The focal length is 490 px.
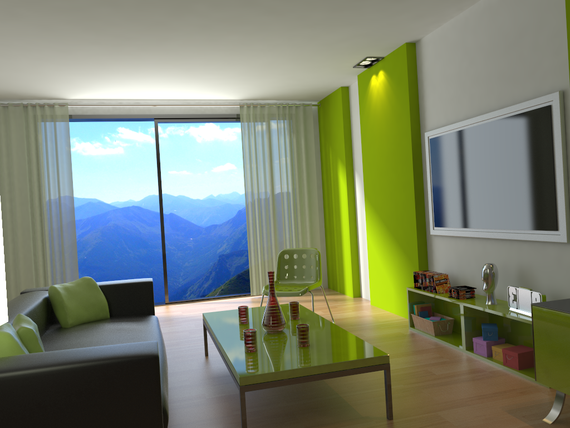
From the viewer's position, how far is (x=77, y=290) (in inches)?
150

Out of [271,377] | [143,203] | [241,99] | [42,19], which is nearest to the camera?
[271,377]

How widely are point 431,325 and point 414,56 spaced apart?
2.46 meters

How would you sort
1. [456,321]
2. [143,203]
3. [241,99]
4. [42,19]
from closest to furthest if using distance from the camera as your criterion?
[42,19] → [456,321] → [241,99] → [143,203]

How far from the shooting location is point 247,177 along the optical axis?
6.61 meters

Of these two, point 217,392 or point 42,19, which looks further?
point 42,19

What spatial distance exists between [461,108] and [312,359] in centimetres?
250

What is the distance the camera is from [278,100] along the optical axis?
6.72 meters

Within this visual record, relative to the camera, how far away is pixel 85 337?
10.8 feet

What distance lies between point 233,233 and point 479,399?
33.6 ft

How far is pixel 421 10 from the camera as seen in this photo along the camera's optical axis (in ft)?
12.6

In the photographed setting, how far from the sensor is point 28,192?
5.90 metres

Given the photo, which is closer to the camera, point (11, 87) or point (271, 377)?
point (271, 377)

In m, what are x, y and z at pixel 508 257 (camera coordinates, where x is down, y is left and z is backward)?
(0.32, -1.63, -3.60)

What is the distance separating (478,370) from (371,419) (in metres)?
1.05

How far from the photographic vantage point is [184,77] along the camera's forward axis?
17.5 ft

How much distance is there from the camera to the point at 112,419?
6.05 feet

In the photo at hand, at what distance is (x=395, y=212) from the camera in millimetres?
4982

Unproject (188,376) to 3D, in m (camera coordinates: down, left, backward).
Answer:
(1.16, 0.69, -3.53)

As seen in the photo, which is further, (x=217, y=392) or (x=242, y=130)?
(x=242, y=130)

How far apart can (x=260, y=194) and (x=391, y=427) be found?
14.6ft

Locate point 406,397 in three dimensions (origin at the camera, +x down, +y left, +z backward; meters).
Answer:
(1.08, -0.71, -2.91)

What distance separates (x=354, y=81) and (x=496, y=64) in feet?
8.18
